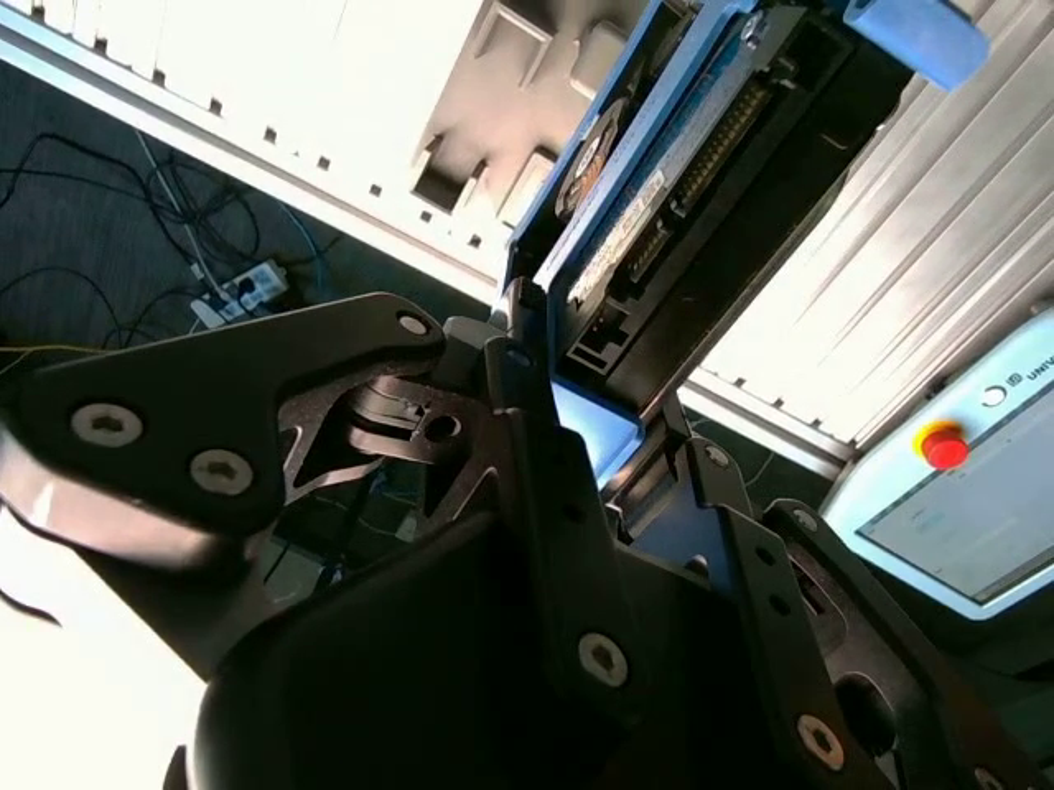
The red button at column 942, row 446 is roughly 3.5 centimeters across.
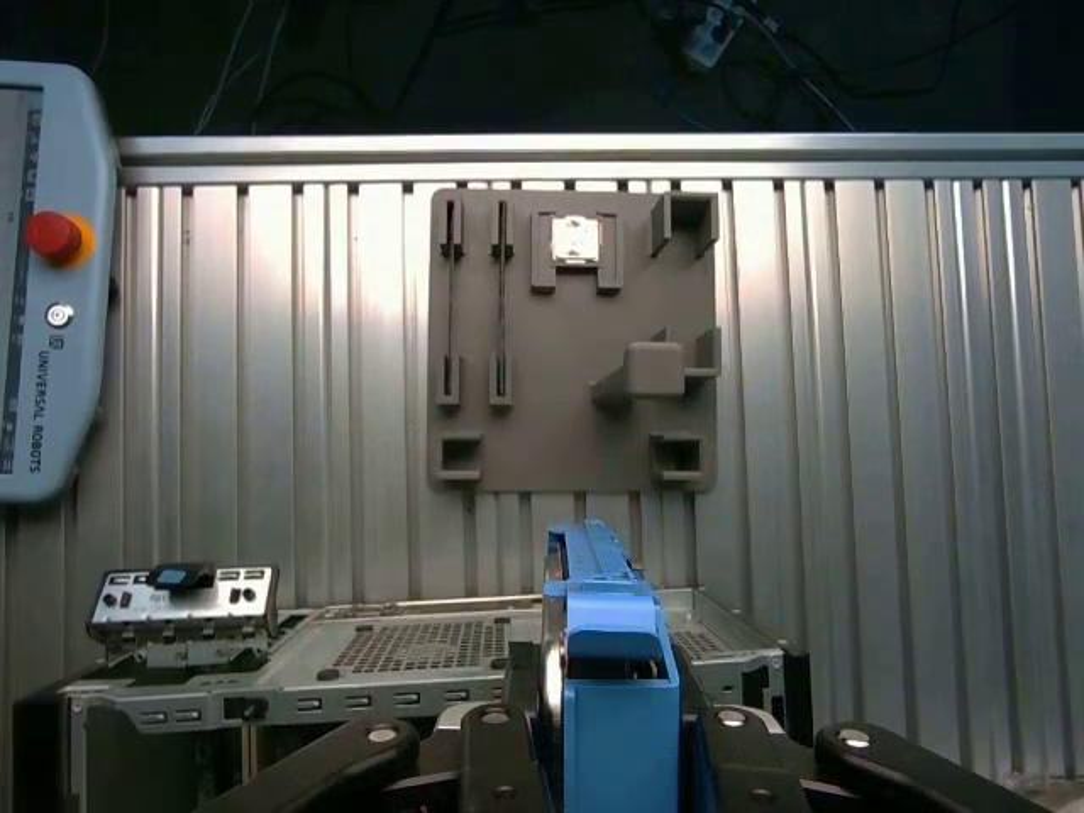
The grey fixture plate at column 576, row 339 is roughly 20.1 centimeters across.
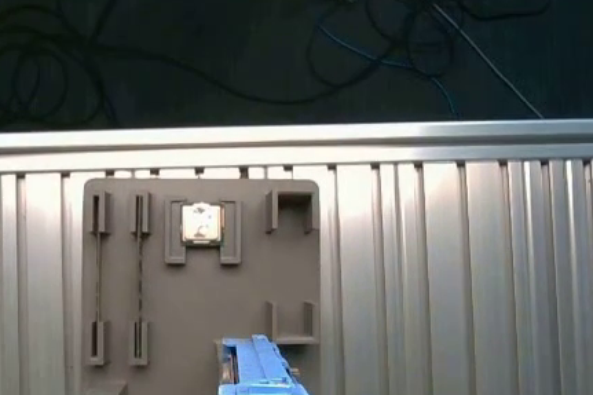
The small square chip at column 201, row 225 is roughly 3.3 centimeters across.
